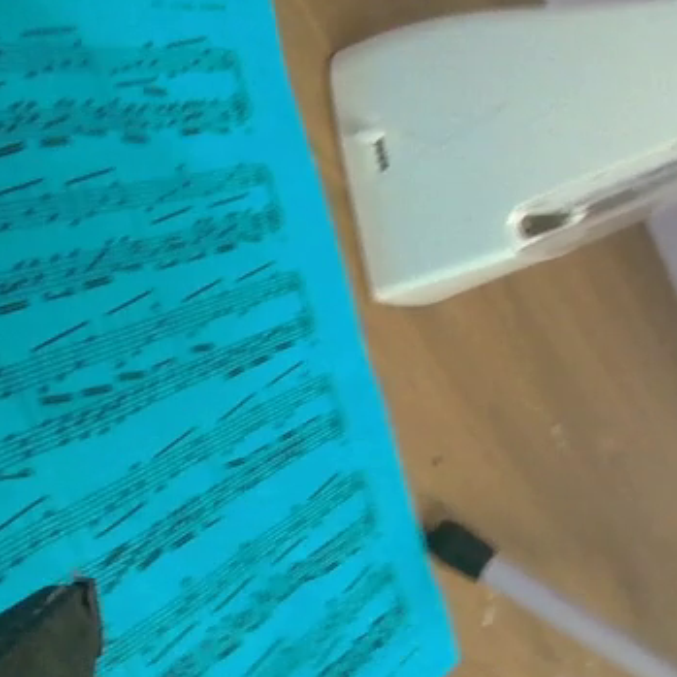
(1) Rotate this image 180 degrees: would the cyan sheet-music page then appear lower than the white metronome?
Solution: No.
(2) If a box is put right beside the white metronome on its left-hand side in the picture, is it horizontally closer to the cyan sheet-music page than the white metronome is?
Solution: Yes.
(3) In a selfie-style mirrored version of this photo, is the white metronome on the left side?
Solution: Yes.
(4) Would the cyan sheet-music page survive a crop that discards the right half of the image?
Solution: Yes.
